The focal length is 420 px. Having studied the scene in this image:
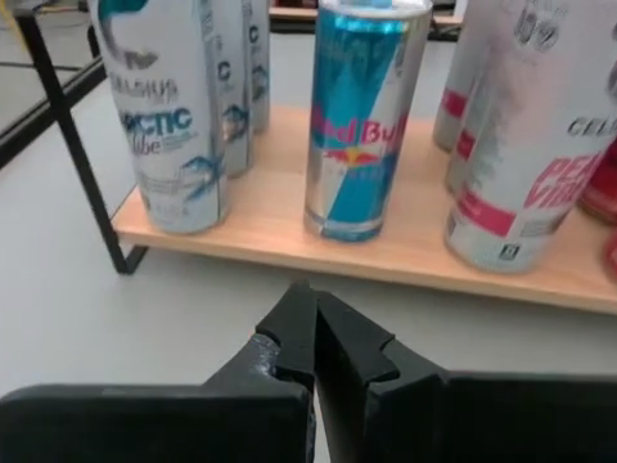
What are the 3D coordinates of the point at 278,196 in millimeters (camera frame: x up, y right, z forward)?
(27, -24, 317)

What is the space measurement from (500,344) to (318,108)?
18.8cm

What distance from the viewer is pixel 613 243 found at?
10.49 inches

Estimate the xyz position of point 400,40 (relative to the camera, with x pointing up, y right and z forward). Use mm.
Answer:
(85, 41, 190)

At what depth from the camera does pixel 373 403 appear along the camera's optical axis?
0.06 metres

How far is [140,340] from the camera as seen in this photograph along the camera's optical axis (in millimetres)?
265

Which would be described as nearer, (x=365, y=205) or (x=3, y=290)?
(x=365, y=205)

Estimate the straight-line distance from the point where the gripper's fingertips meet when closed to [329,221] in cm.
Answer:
15.9

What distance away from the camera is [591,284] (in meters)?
0.27

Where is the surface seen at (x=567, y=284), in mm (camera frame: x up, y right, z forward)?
(-32, 156, 265)

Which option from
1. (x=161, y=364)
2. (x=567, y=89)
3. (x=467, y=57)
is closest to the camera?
(x=567, y=89)

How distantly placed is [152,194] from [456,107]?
0.25 m

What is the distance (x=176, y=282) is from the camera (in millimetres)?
303

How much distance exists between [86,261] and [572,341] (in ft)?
1.15

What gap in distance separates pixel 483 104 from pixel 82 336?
0.30 m

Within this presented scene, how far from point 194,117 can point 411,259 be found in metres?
0.16

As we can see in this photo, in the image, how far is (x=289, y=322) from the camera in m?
0.08

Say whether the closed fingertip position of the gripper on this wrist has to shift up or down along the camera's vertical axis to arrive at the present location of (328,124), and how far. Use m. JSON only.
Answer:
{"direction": "up", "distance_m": 0.077}

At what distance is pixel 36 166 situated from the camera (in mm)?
413

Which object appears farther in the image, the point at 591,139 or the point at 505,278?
the point at 505,278

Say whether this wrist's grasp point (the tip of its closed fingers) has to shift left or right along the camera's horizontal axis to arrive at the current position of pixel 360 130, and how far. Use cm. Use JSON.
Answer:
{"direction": "right", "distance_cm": 2.6}

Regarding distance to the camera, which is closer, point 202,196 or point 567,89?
point 567,89

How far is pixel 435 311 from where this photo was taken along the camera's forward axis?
0.958 ft

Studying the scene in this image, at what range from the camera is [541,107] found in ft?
0.64

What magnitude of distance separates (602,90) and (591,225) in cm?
15.1

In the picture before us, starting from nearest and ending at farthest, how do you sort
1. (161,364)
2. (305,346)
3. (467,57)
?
1. (305,346)
2. (161,364)
3. (467,57)

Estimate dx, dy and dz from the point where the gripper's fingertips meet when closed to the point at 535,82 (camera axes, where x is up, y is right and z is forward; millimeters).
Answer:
(85, 98, 81)
